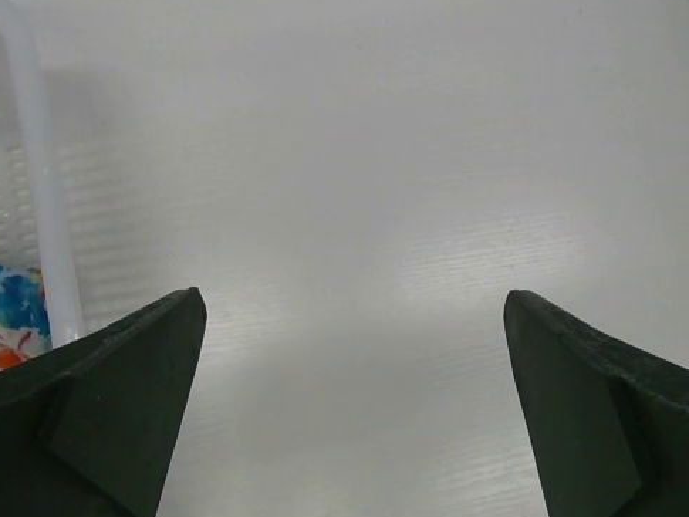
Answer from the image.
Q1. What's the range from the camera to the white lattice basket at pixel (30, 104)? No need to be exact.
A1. Around 27 centimetres.

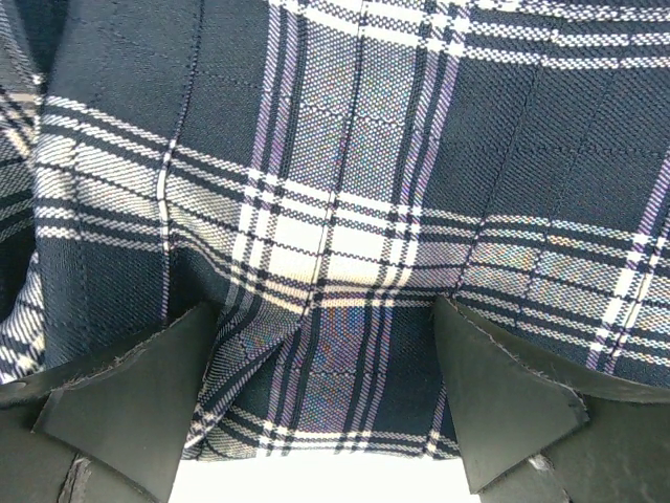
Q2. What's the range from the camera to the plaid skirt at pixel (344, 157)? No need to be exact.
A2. Around 11 centimetres.

